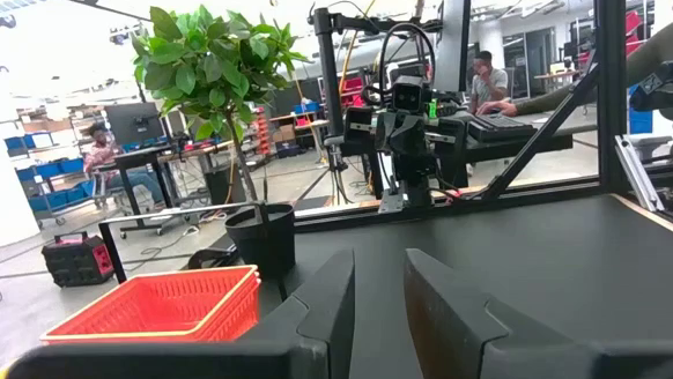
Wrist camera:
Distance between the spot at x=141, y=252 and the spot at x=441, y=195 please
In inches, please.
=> 139.1 in
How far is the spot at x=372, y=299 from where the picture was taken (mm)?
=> 446 mm
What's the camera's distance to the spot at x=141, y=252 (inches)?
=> 140.1 in
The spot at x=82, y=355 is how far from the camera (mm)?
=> 35 mm
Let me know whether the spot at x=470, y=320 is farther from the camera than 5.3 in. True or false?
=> false
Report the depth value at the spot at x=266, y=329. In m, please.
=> 0.061 m
